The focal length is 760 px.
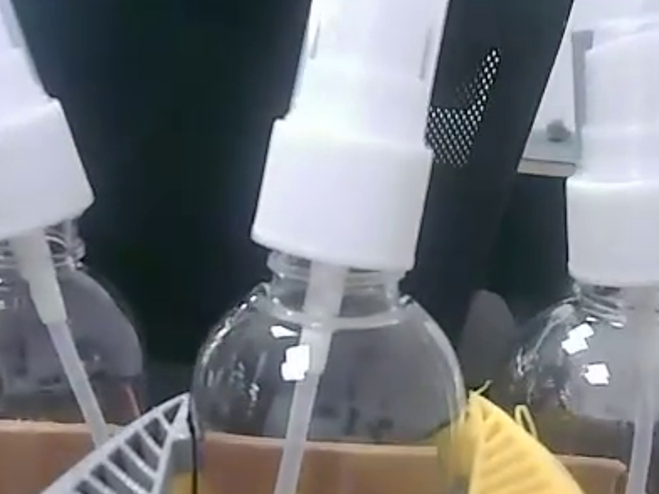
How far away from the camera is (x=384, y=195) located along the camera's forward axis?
0.369 ft

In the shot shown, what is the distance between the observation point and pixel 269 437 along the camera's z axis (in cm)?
12.5

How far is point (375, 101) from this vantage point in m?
0.111

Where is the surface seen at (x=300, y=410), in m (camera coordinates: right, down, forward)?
(-0.005, 0.027, 0.123)

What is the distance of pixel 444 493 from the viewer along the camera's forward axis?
12.6cm

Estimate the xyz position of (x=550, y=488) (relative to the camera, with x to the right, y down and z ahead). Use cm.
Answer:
(3.3, 3.6, 11.3)

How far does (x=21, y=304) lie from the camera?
0.146 meters

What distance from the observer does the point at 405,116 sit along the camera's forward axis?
114 millimetres

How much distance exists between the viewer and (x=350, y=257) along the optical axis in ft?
0.368

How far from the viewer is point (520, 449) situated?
0.407 feet

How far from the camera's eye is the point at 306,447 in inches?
4.90
